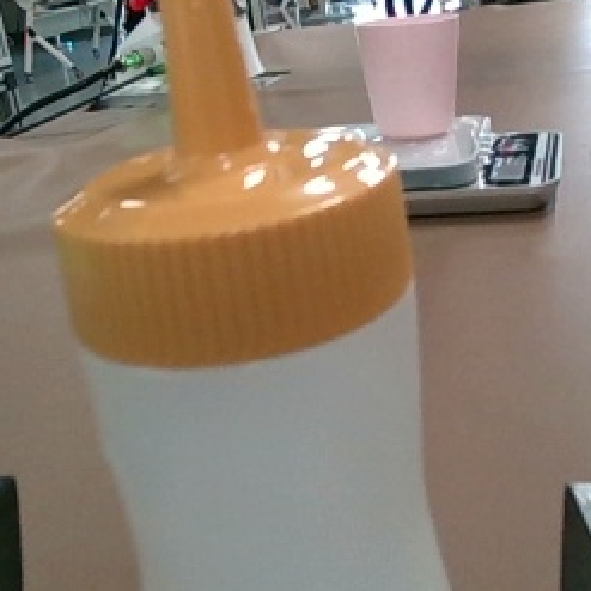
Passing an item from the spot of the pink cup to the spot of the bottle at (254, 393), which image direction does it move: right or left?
left
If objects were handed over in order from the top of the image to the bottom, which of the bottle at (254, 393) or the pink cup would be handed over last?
the bottle
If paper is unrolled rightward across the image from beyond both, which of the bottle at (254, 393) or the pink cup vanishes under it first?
the bottle
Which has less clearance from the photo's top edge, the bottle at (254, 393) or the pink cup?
the pink cup
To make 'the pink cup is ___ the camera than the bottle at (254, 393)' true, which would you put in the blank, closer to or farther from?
farther from
